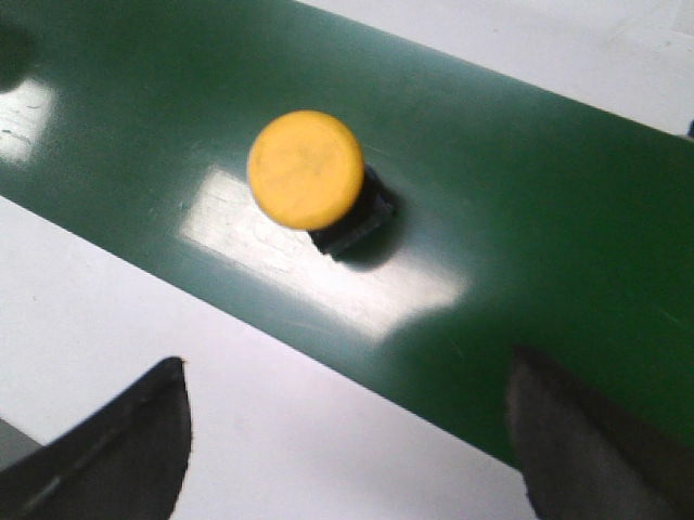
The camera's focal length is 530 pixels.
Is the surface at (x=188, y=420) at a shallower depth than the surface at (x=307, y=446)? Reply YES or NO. YES.
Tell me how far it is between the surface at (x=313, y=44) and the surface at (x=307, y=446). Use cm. 21.1 cm.
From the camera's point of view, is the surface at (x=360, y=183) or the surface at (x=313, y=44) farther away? The surface at (x=313, y=44).
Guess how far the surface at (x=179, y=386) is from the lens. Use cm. 10.8 cm.
